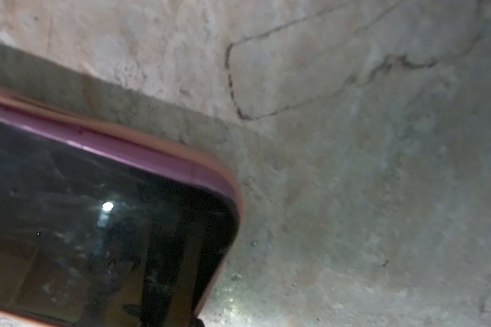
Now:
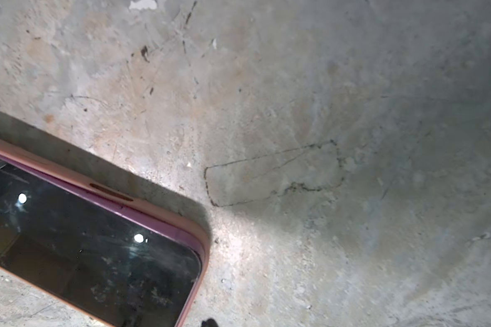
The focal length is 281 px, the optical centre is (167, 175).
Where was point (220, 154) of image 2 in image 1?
[257, 12]
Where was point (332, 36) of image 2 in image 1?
out of view
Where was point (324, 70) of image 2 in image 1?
out of view
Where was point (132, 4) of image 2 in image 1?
out of view
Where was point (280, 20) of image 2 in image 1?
out of view
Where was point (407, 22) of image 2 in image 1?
out of view
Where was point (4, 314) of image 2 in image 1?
out of view
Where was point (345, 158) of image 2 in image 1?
out of view
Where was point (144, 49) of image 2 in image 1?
out of view
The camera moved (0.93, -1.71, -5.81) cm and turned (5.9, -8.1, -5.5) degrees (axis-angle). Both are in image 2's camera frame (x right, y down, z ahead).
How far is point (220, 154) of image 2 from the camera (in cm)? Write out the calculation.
Same point in image 1: (257, 12)
Lens distortion: small, but non-square pixels can throw off triangulation
Depth ≈ 12.1 cm
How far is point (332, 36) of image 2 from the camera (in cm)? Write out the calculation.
Same point in image 1: out of view, so can't triangulate
Depth ≈ 9.8 cm
